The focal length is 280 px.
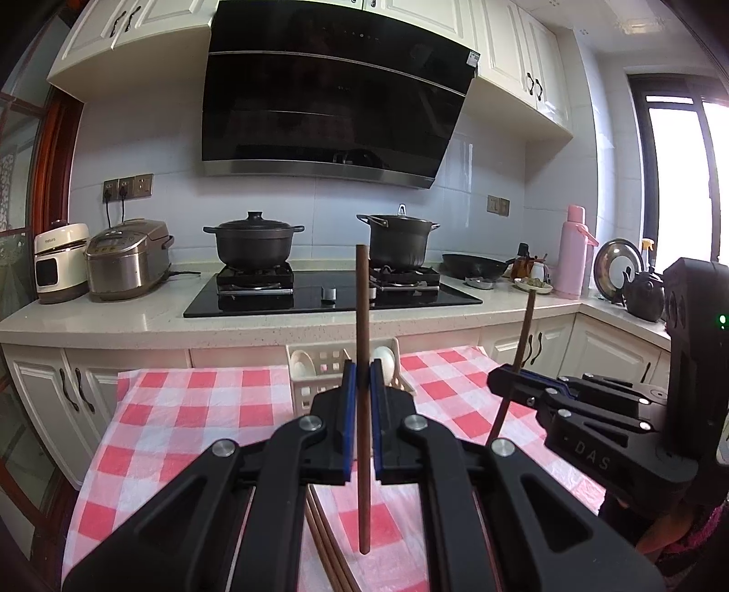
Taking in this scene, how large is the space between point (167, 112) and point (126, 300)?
772 mm

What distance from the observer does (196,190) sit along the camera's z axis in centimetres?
88.0

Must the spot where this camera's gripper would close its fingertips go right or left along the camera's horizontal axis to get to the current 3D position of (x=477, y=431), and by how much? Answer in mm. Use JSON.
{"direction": "right", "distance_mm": 184}

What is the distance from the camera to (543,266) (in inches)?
44.38

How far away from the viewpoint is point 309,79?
2.201 feet

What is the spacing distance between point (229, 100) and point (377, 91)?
483 millimetres

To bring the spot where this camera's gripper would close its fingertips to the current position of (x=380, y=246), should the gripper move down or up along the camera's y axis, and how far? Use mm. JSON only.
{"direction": "up", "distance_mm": 202}

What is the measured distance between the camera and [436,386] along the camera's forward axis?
527 millimetres

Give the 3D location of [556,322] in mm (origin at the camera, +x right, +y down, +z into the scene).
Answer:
(743, 88, 898)

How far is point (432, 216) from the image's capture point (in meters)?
1.24

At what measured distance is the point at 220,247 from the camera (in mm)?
693

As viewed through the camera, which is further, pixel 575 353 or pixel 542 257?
pixel 542 257

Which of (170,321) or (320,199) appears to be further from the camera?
(320,199)

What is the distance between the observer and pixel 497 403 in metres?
0.46

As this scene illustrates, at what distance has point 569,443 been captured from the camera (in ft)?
0.28

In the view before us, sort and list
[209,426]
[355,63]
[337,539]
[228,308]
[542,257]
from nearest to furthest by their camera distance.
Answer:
[337,539] → [209,426] → [228,308] → [355,63] → [542,257]

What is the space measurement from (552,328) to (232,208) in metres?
1.31

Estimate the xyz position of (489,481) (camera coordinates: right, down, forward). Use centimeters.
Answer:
(3.4, 4.9, 5.9)

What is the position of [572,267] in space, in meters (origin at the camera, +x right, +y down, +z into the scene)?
(0.858, -0.131, 0.919)

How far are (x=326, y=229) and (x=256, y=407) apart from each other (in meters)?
0.82

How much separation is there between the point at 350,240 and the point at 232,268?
1.827ft

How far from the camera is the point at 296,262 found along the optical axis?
107.6cm

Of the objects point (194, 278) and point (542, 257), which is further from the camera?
point (542, 257)

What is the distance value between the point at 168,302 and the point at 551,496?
0.79m

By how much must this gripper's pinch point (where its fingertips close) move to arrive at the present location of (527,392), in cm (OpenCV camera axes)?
(9.8, 2.0, 1.0)

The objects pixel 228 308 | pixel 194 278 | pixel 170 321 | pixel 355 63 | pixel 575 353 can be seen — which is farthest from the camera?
pixel 575 353

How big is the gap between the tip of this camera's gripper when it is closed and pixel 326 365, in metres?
0.24
